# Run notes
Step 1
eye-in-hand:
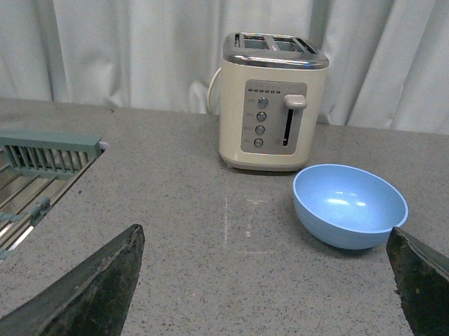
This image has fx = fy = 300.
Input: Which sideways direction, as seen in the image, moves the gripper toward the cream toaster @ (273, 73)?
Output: right
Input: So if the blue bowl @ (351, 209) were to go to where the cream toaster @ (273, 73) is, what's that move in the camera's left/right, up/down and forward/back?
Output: left: 113 millimeters / up: 187 millimeters / back: 17 millimeters
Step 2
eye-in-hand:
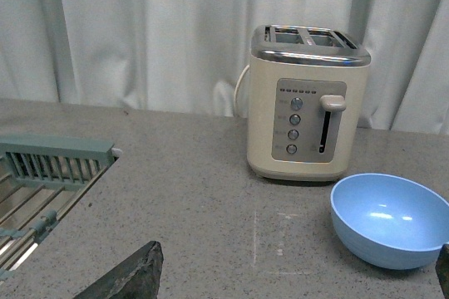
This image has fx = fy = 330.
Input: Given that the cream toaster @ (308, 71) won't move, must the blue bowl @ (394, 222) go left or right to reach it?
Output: left
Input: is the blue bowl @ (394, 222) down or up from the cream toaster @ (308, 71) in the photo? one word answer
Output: down
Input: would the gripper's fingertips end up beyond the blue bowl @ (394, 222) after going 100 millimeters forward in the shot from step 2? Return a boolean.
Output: false
